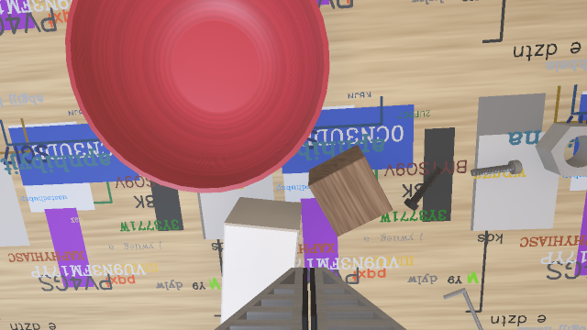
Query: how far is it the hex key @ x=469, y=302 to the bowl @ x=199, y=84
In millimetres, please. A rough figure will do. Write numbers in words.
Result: two hundred fifty-eight millimetres
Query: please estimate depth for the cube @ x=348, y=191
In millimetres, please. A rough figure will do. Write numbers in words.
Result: two hundred fifteen millimetres
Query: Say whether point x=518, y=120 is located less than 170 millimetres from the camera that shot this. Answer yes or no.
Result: no
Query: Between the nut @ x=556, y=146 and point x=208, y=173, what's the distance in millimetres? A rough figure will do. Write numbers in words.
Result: two hundred twenty-two millimetres
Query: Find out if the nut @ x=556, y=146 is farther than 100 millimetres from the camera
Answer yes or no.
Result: yes
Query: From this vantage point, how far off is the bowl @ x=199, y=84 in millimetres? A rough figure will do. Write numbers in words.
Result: two hundred thirty-nine millimetres
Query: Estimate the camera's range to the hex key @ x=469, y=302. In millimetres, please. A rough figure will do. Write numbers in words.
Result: two hundred seventy millimetres
